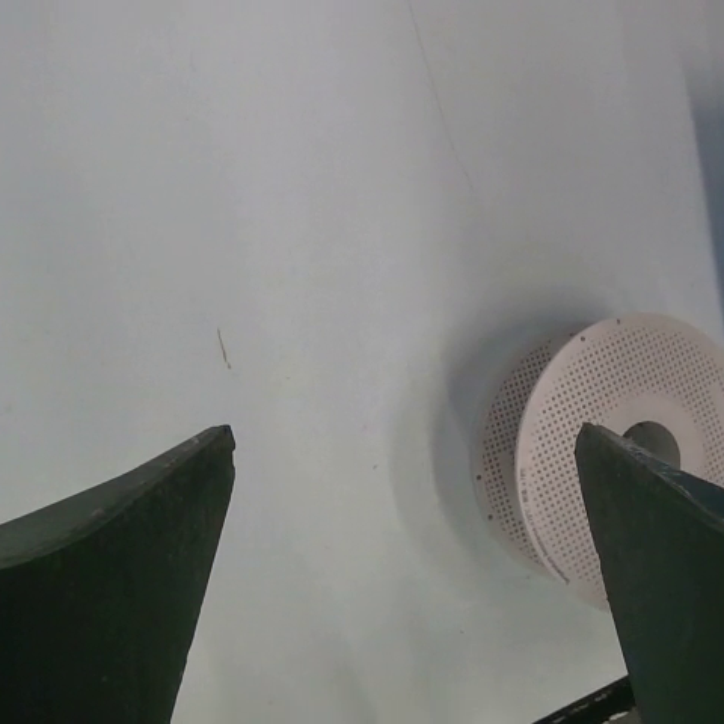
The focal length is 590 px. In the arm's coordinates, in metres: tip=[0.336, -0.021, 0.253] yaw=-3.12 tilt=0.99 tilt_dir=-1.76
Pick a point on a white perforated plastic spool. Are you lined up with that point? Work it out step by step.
White perforated plastic spool: pixel (632, 370)
Spot straight below the gripper: (295, 422)
Offset right in the image: about 0.214 m
Offset up in the image: about 0.032 m
Image right, in the arm's axes = (cos(yaw), sin(yaw)) = (cos(-3.12), sin(-3.12)) = (-1.000, -0.022)
Image up, in the arm's axes = (-sin(yaw), cos(yaw)) = (0.022, -1.000)
Move = offset right * image right + offset up * image up = 0.214 * (-1.000, -0.022) + 0.032 * (0.022, -1.000) = (-0.213, -0.037) m
Goal = tip + move = (0.336, -0.021) + (-0.213, -0.037) = (0.123, -0.058) m
Distance to move = sqrt((-0.213)^2 + (-0.037)^2) = 0.216 m
Lined up (within 0.02 m)? 0.216 >= 0.02, so no
